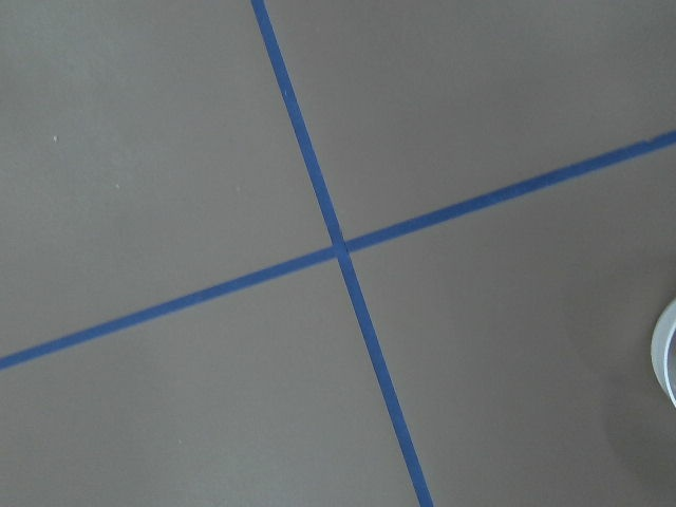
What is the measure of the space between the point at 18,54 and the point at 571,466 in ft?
1.80

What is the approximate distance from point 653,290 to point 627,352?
0.154 feet

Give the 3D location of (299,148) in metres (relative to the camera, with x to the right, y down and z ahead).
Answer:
(-0.030, -0.084, 0.380)

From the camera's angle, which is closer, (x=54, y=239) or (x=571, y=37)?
(x=571, y=37)

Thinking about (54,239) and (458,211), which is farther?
(54,239)

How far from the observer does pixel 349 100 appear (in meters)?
0.37

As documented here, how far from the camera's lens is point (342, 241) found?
37.6 cm

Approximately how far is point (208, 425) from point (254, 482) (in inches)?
2.26

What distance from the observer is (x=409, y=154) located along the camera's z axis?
36.9cm

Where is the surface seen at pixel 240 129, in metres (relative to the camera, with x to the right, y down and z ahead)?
(-0.077, -0.100, 0.387)

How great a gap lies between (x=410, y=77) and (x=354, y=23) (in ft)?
0.20

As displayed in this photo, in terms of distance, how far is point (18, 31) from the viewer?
16.29 inches

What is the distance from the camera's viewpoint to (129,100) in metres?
0.40

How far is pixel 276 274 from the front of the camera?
38.4cm

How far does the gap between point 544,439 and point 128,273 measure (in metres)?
0.35

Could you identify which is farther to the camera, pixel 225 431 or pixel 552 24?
pixel 225 431

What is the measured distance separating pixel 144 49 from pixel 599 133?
1.167ft

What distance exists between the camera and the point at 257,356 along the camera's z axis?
0.39m

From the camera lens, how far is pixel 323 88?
377 millimetres

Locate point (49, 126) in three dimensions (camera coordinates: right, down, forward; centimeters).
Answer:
(-24.2, -10.9, 41.0)

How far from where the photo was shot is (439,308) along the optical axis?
0.37 metres
